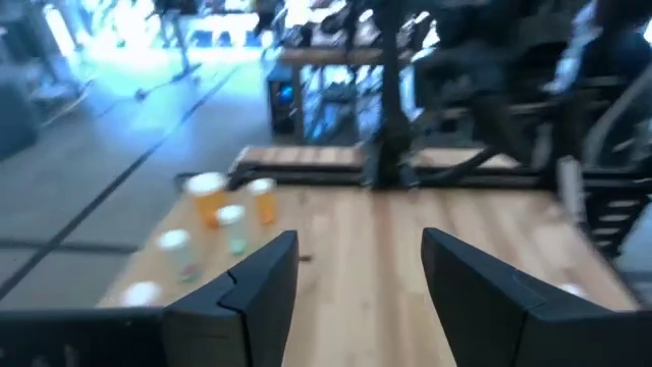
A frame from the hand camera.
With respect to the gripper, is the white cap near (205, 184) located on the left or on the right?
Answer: Left for the white cap near (205, 184).
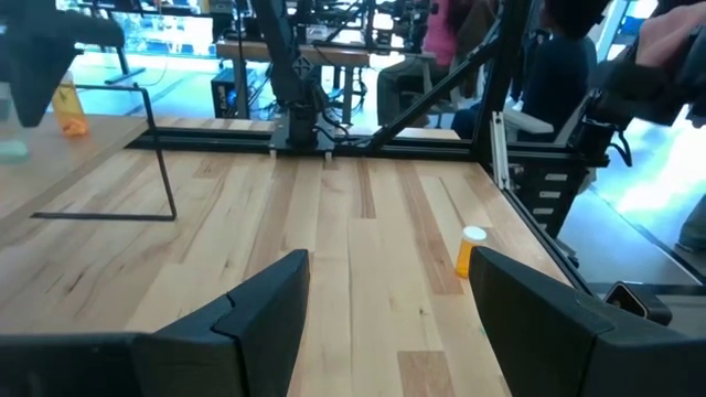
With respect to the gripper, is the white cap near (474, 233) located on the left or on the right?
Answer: Right for the white cap near (474, 233).
